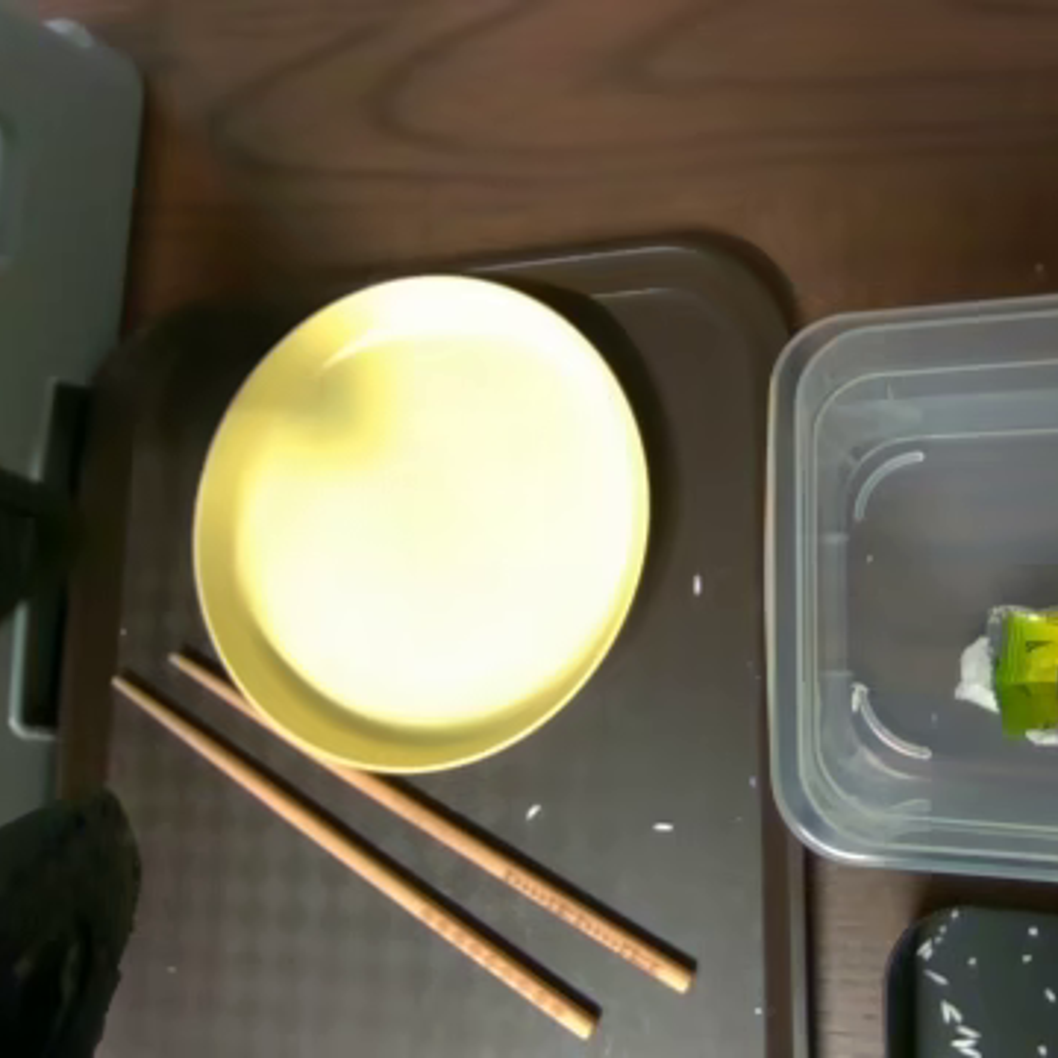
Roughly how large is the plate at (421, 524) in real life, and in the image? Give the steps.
Real span ~ 18.7 cm
Edges: (421, 277), (421, 768)
Span in pixels = 768 - 277 = 491 px
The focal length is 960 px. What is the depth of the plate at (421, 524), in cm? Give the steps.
Depth = focal length * real span / span in pixels = 960 * 18.7 / 491 = 36.6 cm
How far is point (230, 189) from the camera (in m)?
0.430
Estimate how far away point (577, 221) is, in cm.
37.7
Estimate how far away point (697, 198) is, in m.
0.364
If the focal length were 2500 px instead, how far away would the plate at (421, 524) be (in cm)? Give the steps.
Depth = focal length * real span / span in pixels = 2500 * 18.7 / 491 = 95.2 cm
